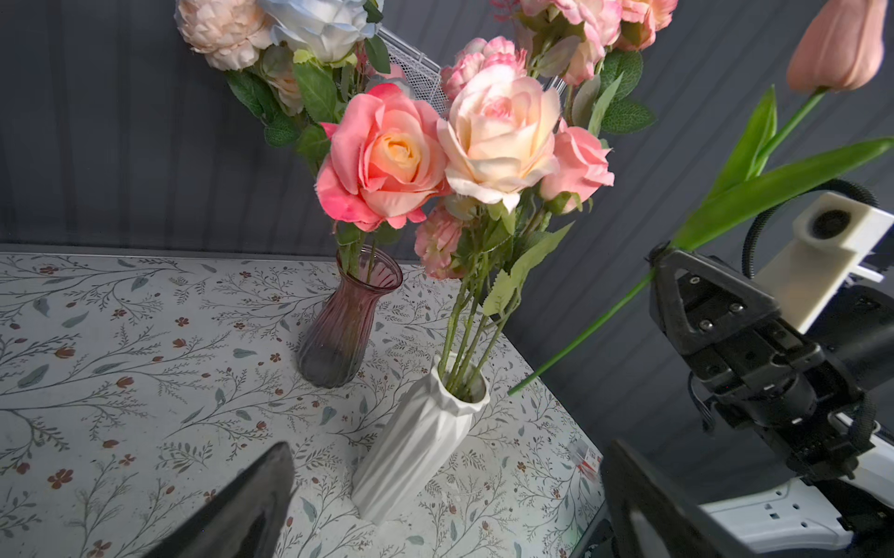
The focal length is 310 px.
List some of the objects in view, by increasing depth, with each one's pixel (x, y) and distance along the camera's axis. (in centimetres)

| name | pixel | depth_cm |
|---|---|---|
| peach peony flower | [497, 138] | 16.7 |
| pink rose | [386, 158] | 18.1 |
| pink rose | [479, 54] | 21.0 |
| pink rose | [581, 156] | 22.7 |
| peach peony flower | [231, 34] | 23.5 |
| pink rose | [437, 238] | 27.3 |
| peach peony flower | [276, 65] | 27.4 |
| white ceramic vase | [429, 423] | 32.1 |
| pink glass vase | [331, 353] | 46.9 |

